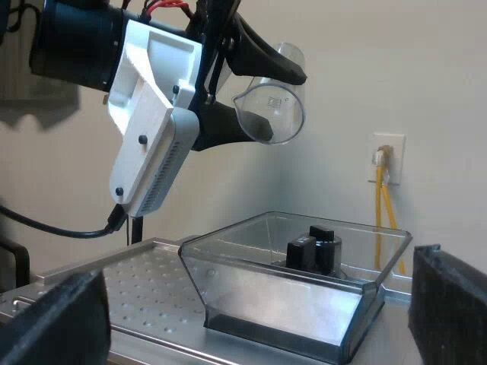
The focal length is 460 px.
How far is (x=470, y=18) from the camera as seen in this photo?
3.325 ft

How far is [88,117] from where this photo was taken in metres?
1.606

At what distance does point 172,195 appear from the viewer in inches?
57.71

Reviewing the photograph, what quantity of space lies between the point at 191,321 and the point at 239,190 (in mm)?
1024

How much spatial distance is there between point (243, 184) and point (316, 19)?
48.0 centimetres

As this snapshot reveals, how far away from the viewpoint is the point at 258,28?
126.3 centimetres

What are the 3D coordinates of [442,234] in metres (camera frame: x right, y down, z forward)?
(0.445, 0.100, 1.086)

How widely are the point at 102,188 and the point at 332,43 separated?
914 mm

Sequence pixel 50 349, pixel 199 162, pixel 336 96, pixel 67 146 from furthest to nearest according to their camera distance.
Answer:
pixel 67 146, pixel 199 162, pixel 336 96, pixel 50 349

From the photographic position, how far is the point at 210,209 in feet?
4.596

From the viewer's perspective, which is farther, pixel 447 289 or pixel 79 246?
pixel 79 246

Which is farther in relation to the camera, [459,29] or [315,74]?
[315,74]

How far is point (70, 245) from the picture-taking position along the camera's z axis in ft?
5.658

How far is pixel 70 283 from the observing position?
0.089 metres

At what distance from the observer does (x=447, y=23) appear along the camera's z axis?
103.6 cm

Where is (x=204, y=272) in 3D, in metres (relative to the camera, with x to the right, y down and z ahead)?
(-0.030, 0.054, 0.308)

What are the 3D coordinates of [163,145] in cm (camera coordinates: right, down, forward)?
(-5.2, -2.7, 27.8)

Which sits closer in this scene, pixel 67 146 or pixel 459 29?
pixel 459 29

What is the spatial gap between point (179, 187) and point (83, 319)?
1373mm

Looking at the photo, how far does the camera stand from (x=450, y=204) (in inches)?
42.22

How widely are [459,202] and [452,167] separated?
3.13 inches

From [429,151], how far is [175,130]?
0.936 meters

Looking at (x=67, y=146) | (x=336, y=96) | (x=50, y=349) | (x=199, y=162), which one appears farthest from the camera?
(x=67, y=146)
